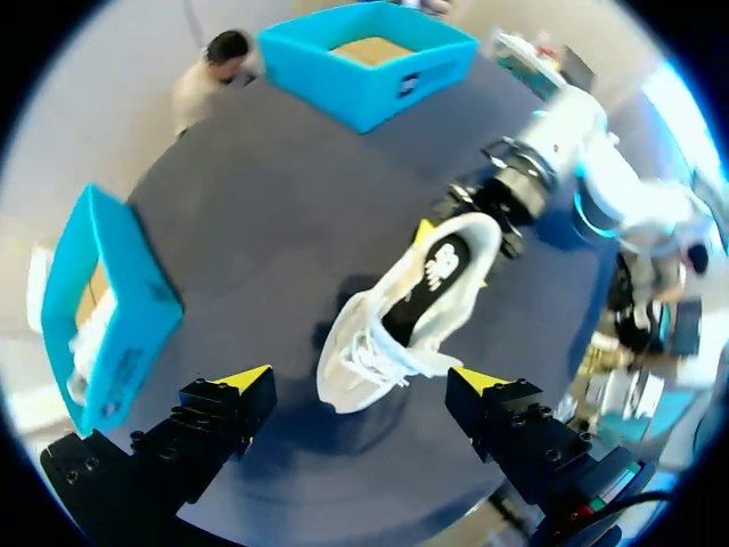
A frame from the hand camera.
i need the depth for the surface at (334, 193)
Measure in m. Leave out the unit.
0.342

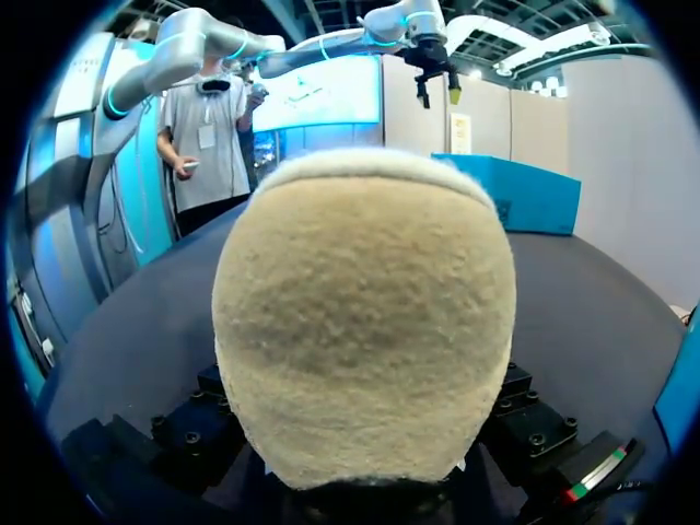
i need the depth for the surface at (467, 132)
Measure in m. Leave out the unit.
1.859

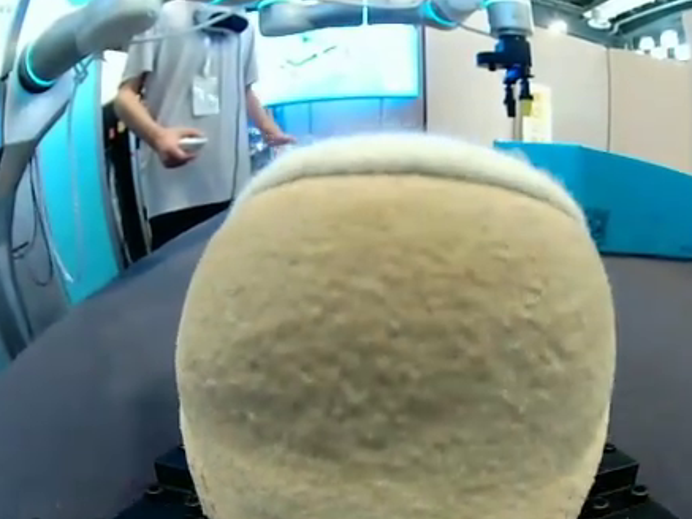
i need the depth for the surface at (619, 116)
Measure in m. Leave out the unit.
1.734

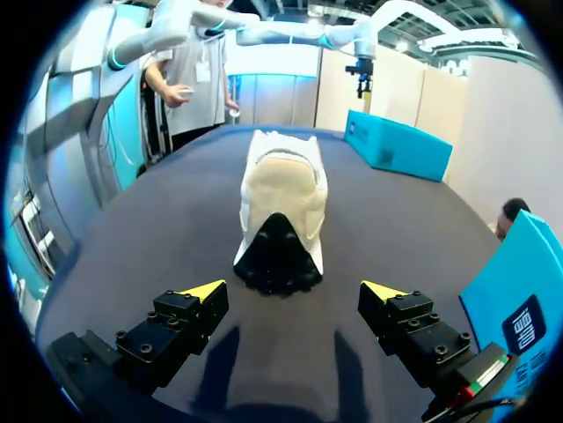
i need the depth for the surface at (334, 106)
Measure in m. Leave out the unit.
1.793

